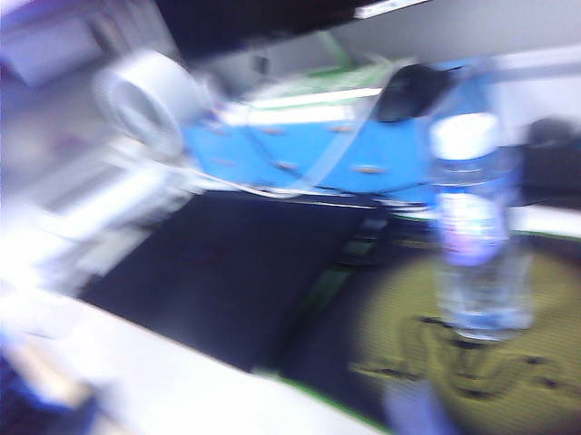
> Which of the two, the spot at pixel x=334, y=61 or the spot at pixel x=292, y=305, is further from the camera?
spot at pixel x=334, y=61
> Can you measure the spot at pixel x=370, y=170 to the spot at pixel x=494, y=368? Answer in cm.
28.9
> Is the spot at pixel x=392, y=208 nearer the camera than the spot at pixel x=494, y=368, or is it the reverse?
spot at pixel x=494, y=368
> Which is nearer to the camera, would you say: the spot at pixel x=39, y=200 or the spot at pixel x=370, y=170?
spot at pixel x=370, y=170
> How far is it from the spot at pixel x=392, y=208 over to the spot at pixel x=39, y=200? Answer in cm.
80.6
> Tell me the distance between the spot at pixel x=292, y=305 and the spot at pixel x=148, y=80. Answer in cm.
61.4
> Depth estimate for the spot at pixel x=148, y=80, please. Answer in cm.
82.0
